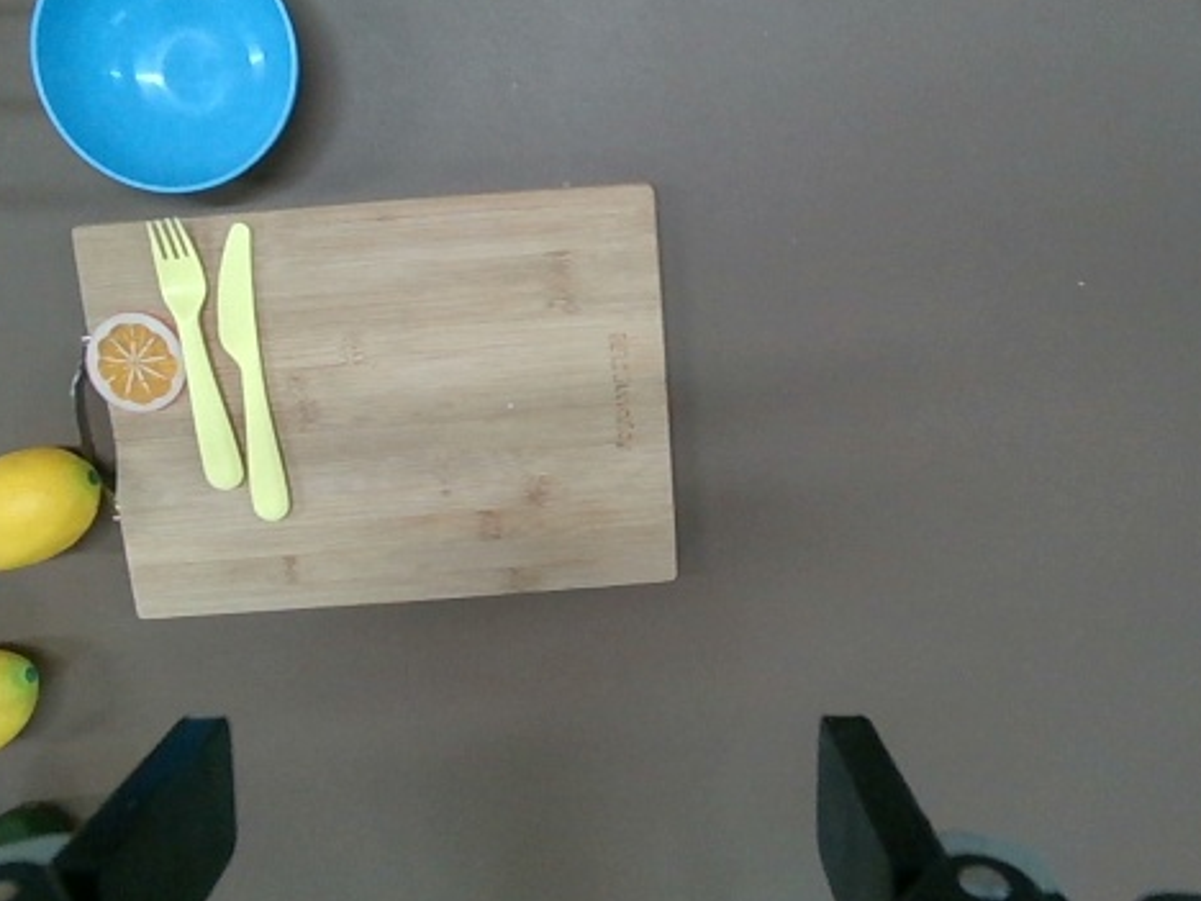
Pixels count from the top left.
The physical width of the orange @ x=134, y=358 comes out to 5.3 centimeters.
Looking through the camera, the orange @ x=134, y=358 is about 56.5 centimeters away.
